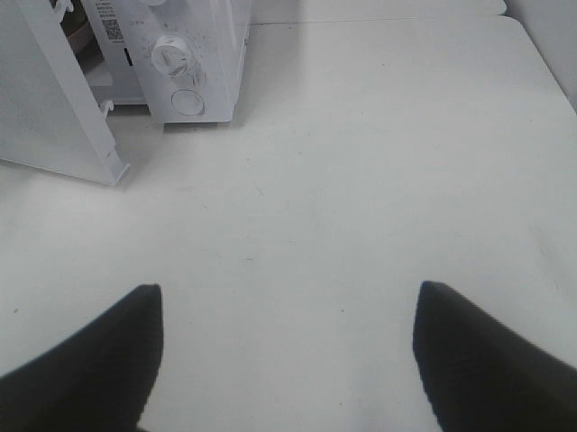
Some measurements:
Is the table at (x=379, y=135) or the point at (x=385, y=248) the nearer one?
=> the point at (x=385, y=248)
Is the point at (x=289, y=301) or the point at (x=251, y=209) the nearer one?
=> the point at (x=289, y=301)
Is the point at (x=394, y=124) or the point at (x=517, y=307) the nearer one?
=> the point at (x=517, y=307)
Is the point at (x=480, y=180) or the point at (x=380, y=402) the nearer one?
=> the point at (x=380, y=402)
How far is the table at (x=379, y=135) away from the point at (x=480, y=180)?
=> 11.9 centimeters
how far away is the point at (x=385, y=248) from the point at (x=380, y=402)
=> 13.5 centimeters
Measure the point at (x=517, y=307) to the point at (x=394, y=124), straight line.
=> 24.2 centimeters
